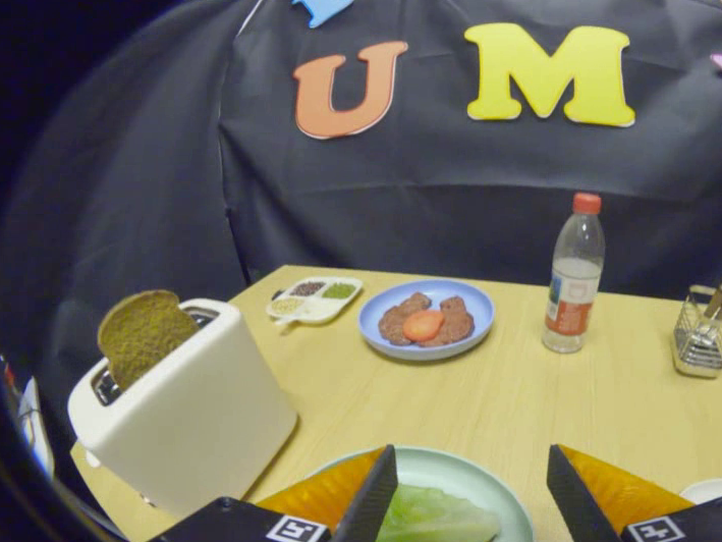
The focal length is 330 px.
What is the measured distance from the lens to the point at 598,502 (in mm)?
57

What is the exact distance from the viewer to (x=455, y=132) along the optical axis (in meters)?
0.663

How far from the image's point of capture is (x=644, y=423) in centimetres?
21.0

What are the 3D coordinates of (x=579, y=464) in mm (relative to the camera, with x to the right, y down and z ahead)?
(79, 88, 85)

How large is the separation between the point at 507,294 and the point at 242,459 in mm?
529

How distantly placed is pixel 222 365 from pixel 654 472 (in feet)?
1.357

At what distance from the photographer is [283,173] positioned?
0.884m

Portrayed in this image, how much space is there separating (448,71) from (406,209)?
0.408 m

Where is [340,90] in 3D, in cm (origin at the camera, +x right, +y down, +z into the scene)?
(-10.7, -54.7, 75.0)

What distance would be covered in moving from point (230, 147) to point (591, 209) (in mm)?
984

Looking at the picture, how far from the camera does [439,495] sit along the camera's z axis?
0.201 m

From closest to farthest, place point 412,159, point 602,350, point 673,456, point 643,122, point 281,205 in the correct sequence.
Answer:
point 673,456 → point 602,350 → point 643,122 → point 412,159 → point 281,205

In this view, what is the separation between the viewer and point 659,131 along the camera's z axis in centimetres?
41.0

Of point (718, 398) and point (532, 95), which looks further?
point (532, 95)

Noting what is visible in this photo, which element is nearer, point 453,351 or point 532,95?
point 453,351

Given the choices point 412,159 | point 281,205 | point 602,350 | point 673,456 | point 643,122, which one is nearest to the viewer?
point 673,456

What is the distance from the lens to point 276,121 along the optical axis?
83.5cm

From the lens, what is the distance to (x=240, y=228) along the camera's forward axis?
991mm

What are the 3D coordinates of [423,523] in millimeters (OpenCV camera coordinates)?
(24, 210, 171)

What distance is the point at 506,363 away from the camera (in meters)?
0.379

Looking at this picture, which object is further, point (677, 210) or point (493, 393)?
point (677, 210)

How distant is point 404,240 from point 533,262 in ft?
1.028

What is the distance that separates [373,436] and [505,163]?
64.2 centimetres
